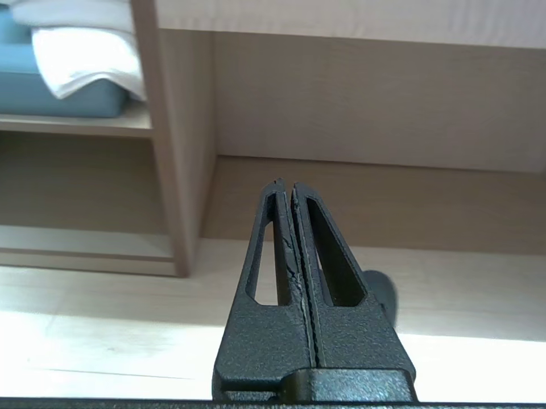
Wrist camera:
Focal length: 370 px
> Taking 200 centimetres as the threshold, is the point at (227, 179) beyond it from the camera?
no
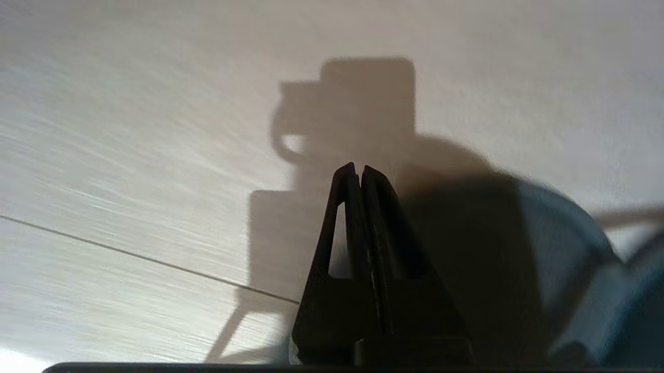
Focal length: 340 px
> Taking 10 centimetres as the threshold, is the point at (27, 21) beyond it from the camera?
yes
